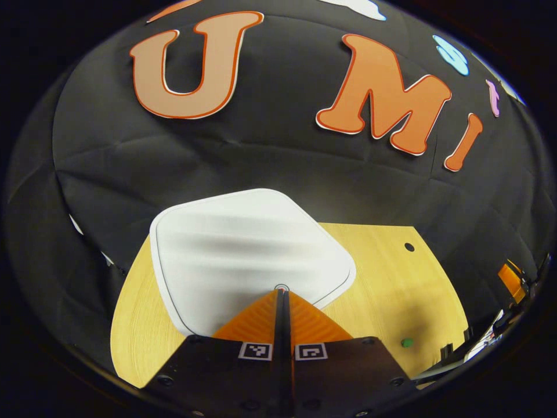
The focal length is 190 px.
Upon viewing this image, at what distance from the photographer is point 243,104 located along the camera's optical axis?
0.31 m

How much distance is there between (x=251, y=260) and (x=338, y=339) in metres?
0.14

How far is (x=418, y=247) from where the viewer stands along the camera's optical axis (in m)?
0.67

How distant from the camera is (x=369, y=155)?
16.96 inches

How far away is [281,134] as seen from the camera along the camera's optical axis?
0.38 metres

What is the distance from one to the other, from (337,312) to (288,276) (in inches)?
14.32

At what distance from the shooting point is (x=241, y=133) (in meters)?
0.37

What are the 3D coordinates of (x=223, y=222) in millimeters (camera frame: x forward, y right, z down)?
(231, -71, 20)

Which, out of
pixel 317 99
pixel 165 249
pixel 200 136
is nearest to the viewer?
pixel 165 249

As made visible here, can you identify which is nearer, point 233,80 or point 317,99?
point 233,80

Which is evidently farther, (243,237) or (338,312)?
(338,312)

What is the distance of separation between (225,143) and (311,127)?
0.19m

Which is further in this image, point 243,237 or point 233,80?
point 233,80

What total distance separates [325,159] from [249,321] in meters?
0.43

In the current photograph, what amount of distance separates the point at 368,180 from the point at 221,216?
0.45m

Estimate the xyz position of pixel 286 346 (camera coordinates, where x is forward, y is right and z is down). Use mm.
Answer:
(70, 4, 79)

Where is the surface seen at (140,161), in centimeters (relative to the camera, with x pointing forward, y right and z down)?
(38.2, -37.0, -14.8)

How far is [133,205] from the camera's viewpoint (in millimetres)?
495

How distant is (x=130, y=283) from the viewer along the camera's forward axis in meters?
0.36

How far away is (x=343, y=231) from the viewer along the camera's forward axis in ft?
2.27

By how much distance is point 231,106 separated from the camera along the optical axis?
0.31 metres

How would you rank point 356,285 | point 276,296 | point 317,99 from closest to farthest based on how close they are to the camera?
point 276,296
point 317,99
point 356,285

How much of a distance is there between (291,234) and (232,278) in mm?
101
